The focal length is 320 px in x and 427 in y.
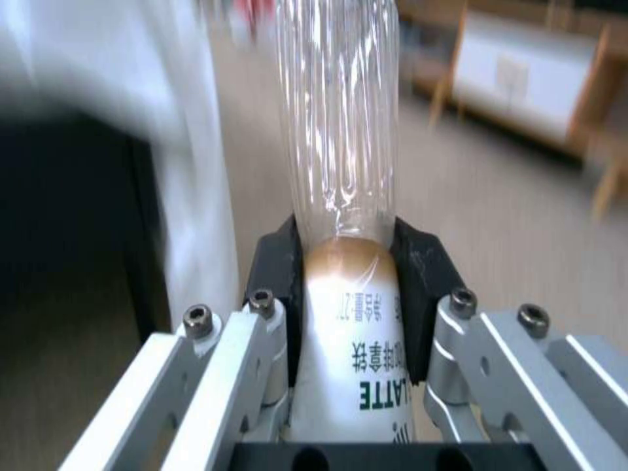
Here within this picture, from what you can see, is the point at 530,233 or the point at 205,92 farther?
the point at 530,233

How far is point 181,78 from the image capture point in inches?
12.99

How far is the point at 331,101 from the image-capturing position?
0.108 meters

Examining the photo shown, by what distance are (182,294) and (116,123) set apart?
169 millimetres

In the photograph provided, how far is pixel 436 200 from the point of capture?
3.027 feet

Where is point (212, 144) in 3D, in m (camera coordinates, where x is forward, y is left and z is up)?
(0.386, 0.120, 0.082)

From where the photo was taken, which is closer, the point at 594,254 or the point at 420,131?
the point at 594,254

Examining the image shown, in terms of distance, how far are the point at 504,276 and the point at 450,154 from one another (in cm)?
52.9

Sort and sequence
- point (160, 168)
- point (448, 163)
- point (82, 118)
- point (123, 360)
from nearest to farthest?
point (82, 118)
point (160, 168)
point (123, 360)
point (448, 163)

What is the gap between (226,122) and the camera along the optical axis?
3.699 ft

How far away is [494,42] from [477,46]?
0.066m

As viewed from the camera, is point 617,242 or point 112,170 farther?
point 617,242

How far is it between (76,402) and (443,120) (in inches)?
56.71

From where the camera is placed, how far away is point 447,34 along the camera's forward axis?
1.492m

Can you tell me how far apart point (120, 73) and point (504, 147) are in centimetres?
137.3

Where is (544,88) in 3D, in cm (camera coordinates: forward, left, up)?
(108.3, -80.0, 37.9)

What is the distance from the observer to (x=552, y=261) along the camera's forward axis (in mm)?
781

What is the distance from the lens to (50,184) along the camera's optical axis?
0.316m

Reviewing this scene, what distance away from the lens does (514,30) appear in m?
1.138

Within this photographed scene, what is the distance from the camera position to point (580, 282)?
735 millimetres

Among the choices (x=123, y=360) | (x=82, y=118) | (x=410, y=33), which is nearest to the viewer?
(x=82, y=118)

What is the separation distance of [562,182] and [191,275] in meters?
1.248

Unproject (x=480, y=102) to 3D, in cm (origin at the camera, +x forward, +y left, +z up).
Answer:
(133.2, -71.0, 42.1)
